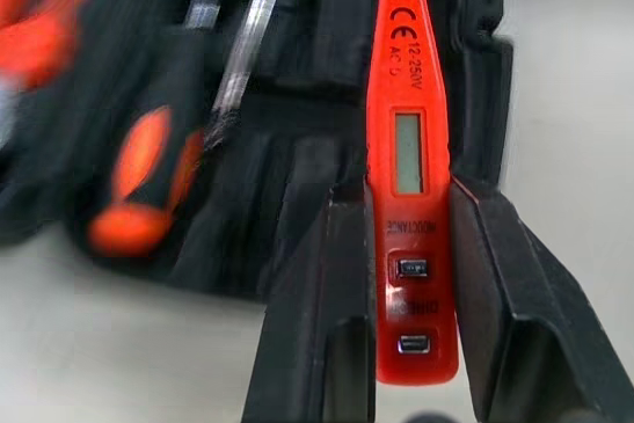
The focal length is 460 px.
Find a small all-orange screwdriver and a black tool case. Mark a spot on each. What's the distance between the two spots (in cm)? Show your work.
Small all-orange screwdriver: pixel (402, 107), depth ≈ 9.4 cm
Black tool case: pixel (290, 118), depth ≈ 16.0 cm
Offset across the image ≈ 3.5 cm
Depth offset = 16.0 - 9.4 = 6.6 cm
Distance = √(offset across the image² + depth offset²) = √(3.5² + 6.6²) = 7.5 cm
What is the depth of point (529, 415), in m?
0.063
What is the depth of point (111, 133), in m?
0.149
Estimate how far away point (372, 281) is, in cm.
6.5
